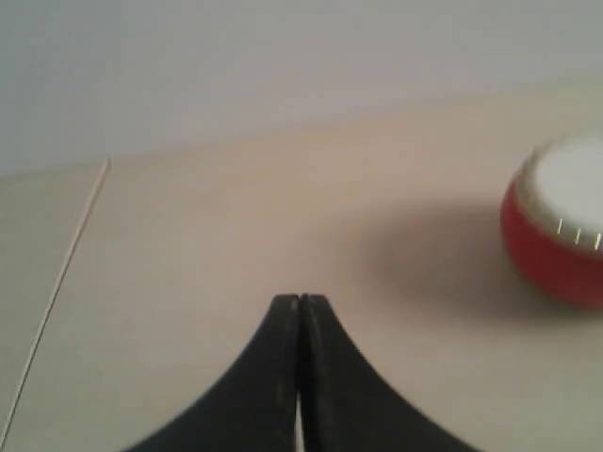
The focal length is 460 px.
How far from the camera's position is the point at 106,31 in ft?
1.700

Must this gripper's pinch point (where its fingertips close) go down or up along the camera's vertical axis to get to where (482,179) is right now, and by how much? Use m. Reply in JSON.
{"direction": "up", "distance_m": 0.059}

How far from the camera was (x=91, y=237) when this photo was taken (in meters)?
0.585

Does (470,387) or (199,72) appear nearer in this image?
(470,387)

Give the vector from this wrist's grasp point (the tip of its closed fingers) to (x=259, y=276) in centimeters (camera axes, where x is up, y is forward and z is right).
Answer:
(-4.2, 35.9, -4.3)

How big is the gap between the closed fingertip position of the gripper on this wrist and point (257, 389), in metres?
0.046

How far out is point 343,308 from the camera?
43.0cm

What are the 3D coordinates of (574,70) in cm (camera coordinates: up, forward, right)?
(15.1, 52.6, 30.8)

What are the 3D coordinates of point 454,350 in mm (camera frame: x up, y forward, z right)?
(-118, 378, 125)

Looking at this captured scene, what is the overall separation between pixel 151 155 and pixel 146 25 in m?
0.211

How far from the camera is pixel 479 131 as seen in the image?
54.6cm

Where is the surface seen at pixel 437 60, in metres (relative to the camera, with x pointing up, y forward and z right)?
(0.162, 0.523, 0.155)

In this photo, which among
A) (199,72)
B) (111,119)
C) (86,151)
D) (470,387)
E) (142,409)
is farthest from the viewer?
(86,151)

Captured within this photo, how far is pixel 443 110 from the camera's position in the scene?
584mm

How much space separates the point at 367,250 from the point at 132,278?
0.264 m

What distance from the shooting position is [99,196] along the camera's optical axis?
639 mm

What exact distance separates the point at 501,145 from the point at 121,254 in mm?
455

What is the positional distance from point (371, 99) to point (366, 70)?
1.69 inches

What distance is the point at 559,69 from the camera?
525 mm

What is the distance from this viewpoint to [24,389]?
0.460 metres

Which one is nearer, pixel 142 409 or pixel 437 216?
pixel 142 409

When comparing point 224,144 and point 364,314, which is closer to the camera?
point 364,314

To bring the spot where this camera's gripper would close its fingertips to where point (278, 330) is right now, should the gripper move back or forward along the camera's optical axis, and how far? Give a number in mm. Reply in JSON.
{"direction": "back", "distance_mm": 25}

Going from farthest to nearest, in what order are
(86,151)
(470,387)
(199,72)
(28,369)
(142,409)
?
(86,151) > (199,72) > (28,369) > (142,409) > (470,387)

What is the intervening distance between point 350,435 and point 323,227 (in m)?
0.441

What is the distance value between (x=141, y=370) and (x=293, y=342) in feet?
1.314

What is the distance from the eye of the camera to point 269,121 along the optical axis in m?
0.608
